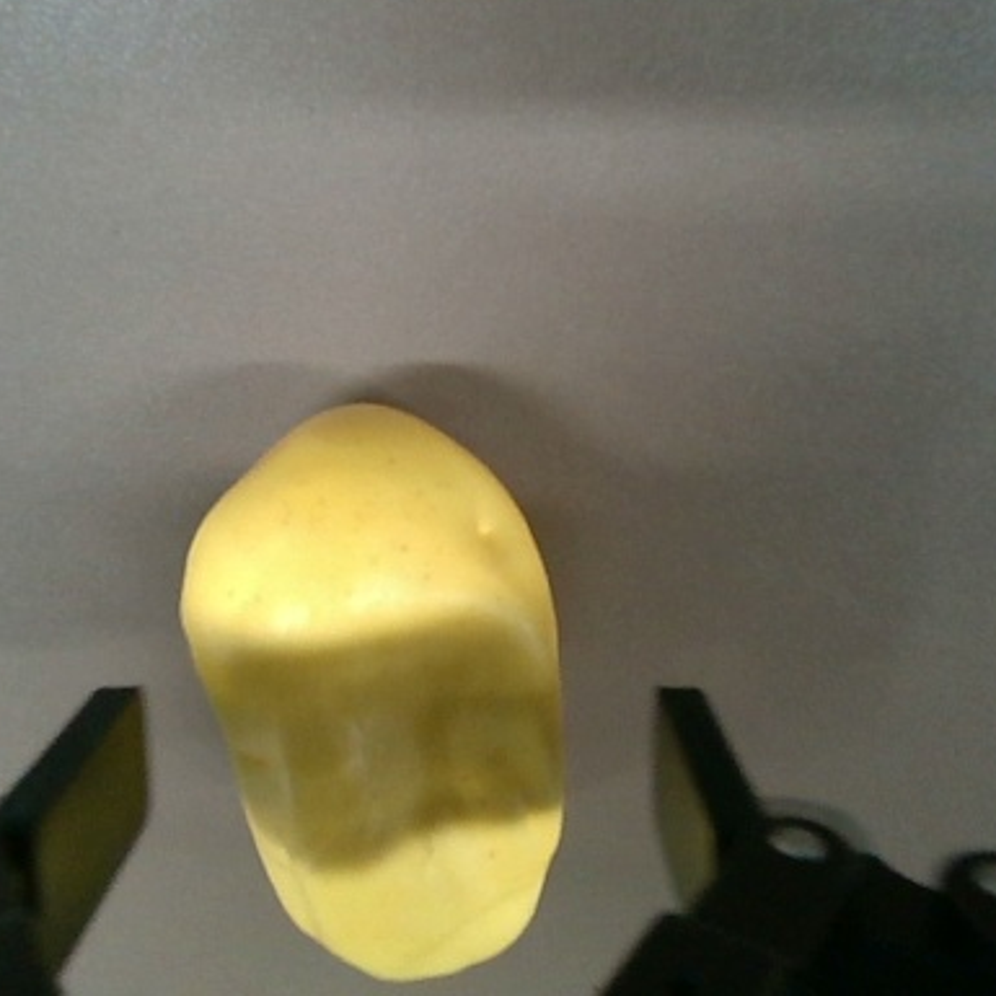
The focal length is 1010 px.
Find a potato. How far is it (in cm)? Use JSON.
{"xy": [366, 606], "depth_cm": 13.6}
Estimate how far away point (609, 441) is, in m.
0.17
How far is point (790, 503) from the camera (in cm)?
17.2
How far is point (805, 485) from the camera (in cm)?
17.0
